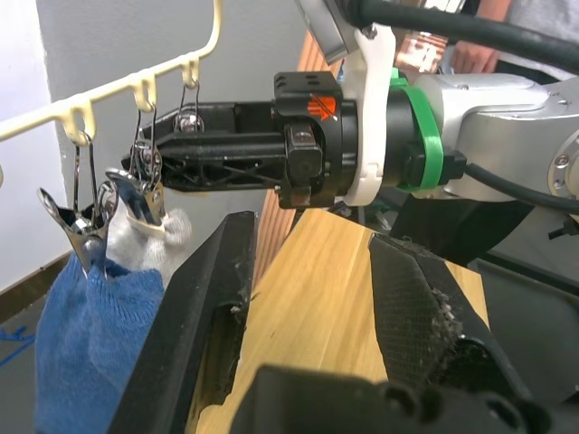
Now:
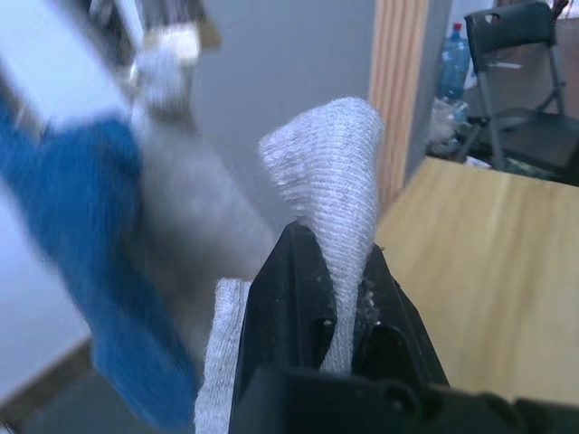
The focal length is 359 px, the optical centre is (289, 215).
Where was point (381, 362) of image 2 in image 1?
on the gripper
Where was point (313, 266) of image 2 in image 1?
on the gripper
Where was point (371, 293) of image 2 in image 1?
on the gripper
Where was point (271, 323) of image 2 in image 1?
on the gripper
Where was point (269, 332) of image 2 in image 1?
on the gripper
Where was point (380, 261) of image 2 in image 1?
on the gripper
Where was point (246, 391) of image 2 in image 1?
on the gripper
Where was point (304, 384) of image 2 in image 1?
on the gripper
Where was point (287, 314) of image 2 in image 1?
on the gripper
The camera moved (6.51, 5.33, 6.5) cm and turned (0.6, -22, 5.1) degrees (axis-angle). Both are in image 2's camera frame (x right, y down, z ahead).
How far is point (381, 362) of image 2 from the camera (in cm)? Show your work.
In image 1: it moves with the camera, so can't triangulate
Depth ~ 6.3 cm
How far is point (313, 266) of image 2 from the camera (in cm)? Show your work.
In image 1: it moves with the camera, so can't triangulate
Depth ~ 6.7 cm
